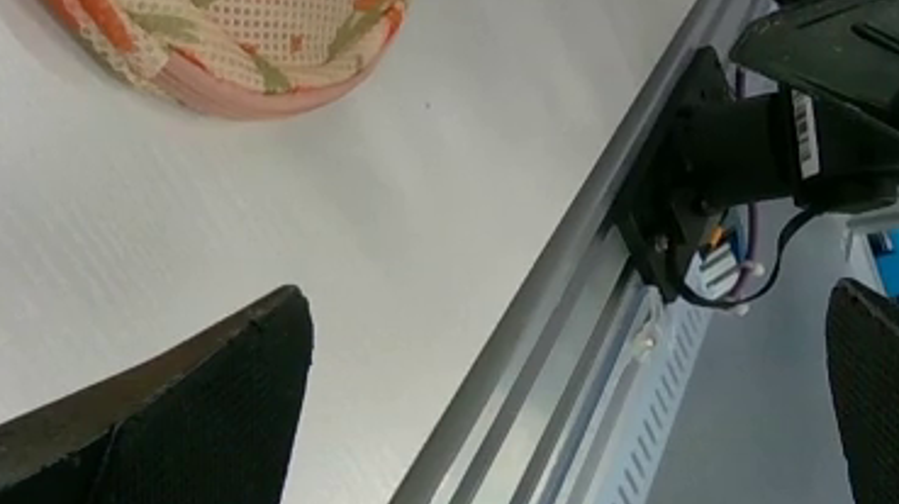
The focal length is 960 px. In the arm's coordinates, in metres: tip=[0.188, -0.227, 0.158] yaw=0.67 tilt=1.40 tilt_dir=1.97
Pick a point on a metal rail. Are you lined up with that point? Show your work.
Metal rail: at (507, 495)
Going straight down, the gripper lands at: (28, 391)
Gap right in the picture ≈ 0.203 m
Gap up in the picture ≈ -0.013 m
Picture right, in the arm's axes = (cos(yaw), sin(yaw)) = (cos(0.67), sin(0.67)) = (0.784, 0.621)
Picture up, in the arm's axes = (-sin(yaw), cos(yaw)) = (-0.621, 0.784)
Move = gap right · picture right + gap up · picture up = 0.203 · (0.784, 0.621) + (-0.013) · (-0.621, 0.784) = (0.167, 0.116) m
New position = tip + move = (0.188, -0.227) + (0.167, 0.116) = (0.355, -0.111) m
Length of the move = √(0.167² + 0.116²) = 0.203 m
Lined up (within 0.02 m)? 0.203 ≥ 0.02, so no
